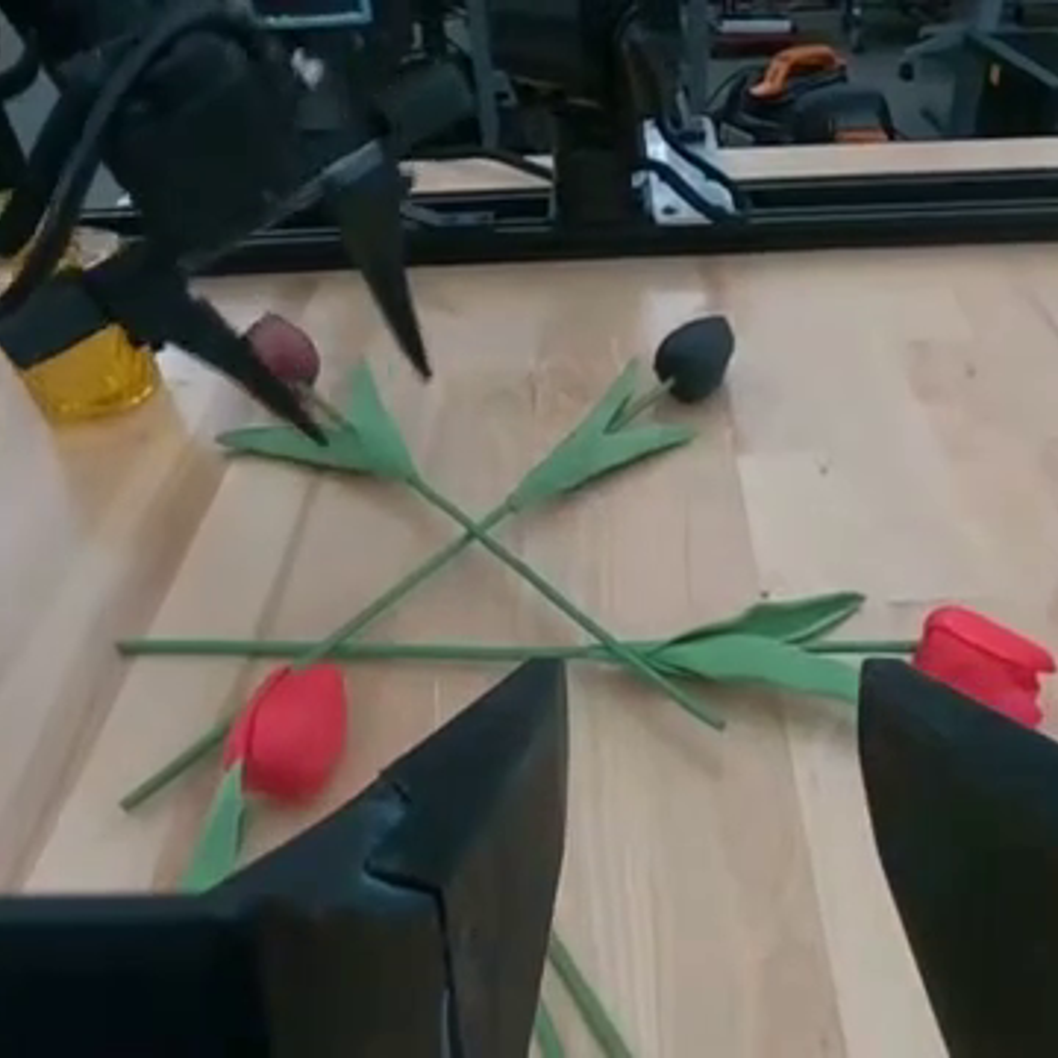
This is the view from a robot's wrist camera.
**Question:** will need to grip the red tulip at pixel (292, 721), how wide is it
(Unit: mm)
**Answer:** 34 mm

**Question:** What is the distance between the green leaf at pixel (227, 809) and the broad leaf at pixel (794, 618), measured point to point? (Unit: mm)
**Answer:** 197 mm

